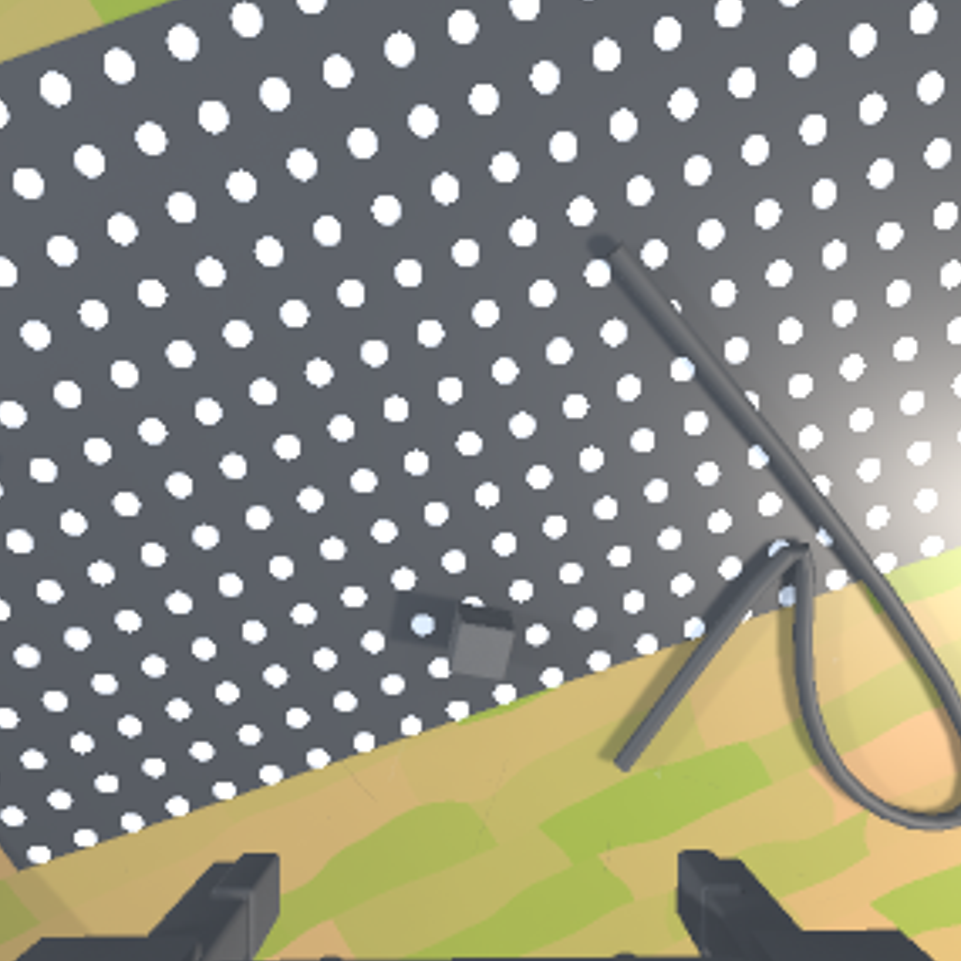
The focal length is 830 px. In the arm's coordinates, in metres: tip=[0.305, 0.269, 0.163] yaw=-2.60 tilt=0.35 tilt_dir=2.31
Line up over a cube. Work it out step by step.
Cube: at (480, 642)
Where the gripper would land: (452, 604)
Gap right in the image ≈ 0.008 m
Gap up in the image ≈ -0.006 m
Image right, in the arm's axes = (cos(yaw), sin(yaw)) = (cos(-2.60), sin(-2.60)) = (-0.857, -0.516)
Image up, in the arm's axes = (-sin(yaw), cos(yaw)) = (0.516, -0.857)
Move = gap right × image right + gap up × image up = 0.008 × (-0.857, -0.516) + (-0.006) × (0.516, -0.857) = (-0.010, 0.001) m
Target = tip + move = (0.305, 0.269) + (-0.010, 0.001) = (0.295, 0.270) m
Distance to move = √((-0.010)² + 0.001²) = 0.010 m
Lined up before moving (within 0.02 m)? 0.010 < 0.02, so yes
